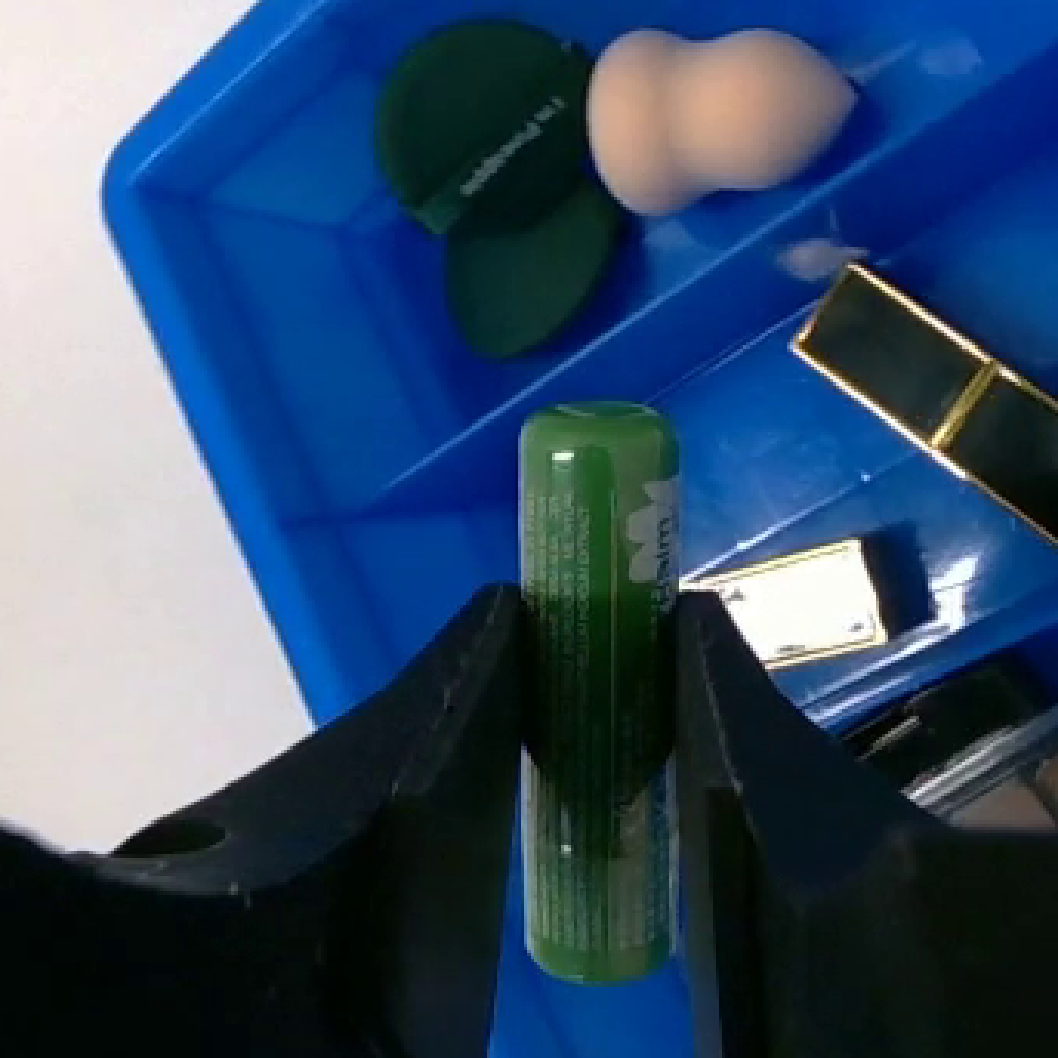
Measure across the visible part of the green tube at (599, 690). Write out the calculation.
True size ≈ 6.7 cm
Edges: (599, 405), (599, 982)
Size in the image = 982 − 405 = 577 px
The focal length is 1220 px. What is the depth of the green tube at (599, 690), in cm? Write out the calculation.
Distance = focal length × true size / size in the image = 1220 × 6.7 / 577 = 14.2 cm
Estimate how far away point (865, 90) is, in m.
0.27
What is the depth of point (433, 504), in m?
0.28
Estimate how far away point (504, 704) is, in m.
0.13
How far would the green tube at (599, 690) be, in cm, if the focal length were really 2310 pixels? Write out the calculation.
Distance = focal length × true size / size in the image = 2310 × 6.7 / 577 = 26.8 cm
